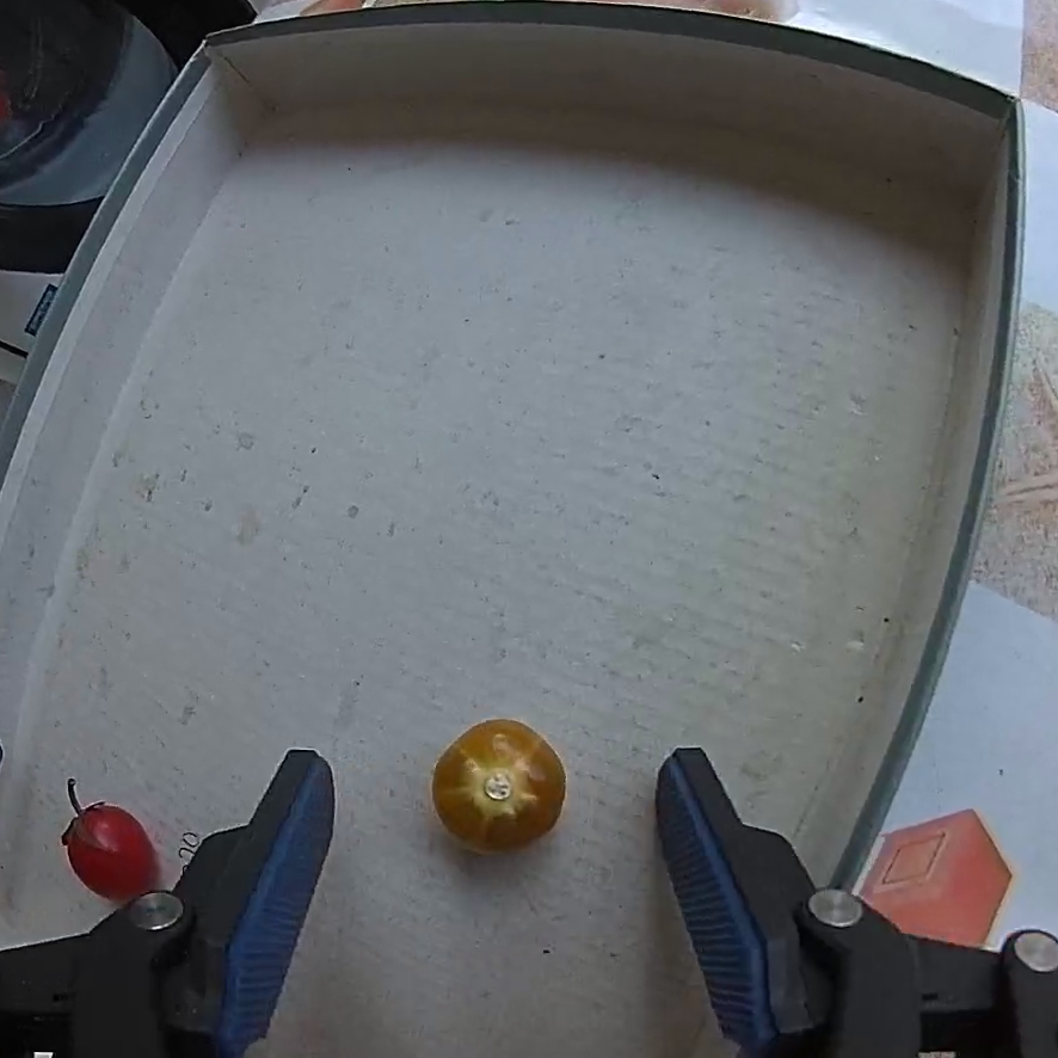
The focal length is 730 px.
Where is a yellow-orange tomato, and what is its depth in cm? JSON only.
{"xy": [499, 777], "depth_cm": 12.2}
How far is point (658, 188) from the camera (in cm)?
14.1
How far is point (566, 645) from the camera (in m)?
0.136
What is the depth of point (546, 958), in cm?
12.9
